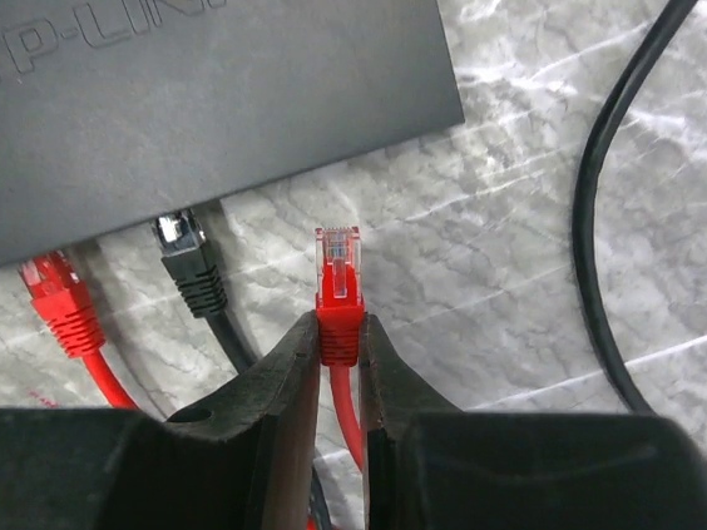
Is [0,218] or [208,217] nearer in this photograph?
[0,218]

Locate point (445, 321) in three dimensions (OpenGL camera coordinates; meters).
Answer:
(0.031, -0.019, -0.167)

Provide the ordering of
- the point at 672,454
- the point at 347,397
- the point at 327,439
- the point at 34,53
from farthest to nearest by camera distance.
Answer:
1. the point at 327,439
2. the point at 347,397
3. the point at 34,53
4. the point at 672,454

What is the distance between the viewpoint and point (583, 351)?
169mm

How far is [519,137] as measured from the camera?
0.494 ft

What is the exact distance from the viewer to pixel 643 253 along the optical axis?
160 mm

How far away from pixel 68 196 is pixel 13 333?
0.07 m

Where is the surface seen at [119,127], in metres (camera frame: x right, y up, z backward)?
(-0.060, 0.035, -0.126)

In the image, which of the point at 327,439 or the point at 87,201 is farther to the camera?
the point at 327,439

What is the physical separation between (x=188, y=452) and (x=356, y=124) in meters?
0.10

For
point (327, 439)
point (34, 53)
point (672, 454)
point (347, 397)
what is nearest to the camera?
point (672, 454)

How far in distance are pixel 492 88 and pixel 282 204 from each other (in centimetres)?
7.3

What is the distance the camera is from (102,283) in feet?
0.54

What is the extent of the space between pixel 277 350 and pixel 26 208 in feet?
0.27

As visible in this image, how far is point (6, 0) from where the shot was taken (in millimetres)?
118

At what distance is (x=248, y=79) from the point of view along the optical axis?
0.12 m

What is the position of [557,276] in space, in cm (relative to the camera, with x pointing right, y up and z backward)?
(6.7, -0.4, -16.2)

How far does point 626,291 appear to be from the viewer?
0.537 ft

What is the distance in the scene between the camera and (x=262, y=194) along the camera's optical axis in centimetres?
15.5

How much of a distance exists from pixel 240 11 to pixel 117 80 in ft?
0.12

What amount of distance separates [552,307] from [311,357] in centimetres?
9.3

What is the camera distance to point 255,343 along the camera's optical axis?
0.554 ft

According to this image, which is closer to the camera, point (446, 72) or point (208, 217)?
point (446, 72)
